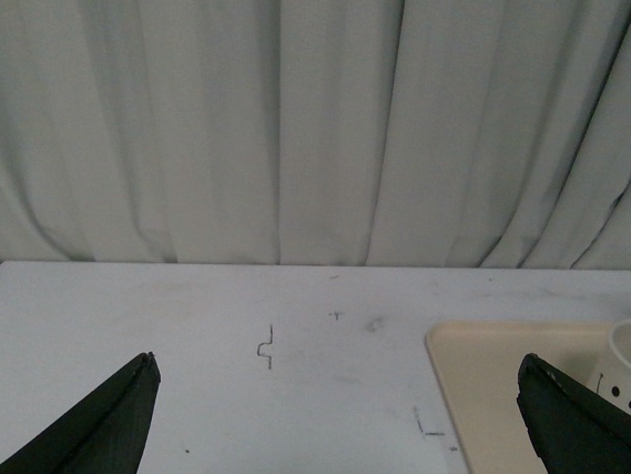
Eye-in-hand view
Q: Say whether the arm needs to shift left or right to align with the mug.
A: right
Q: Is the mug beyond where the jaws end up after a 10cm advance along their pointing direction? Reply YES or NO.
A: YES
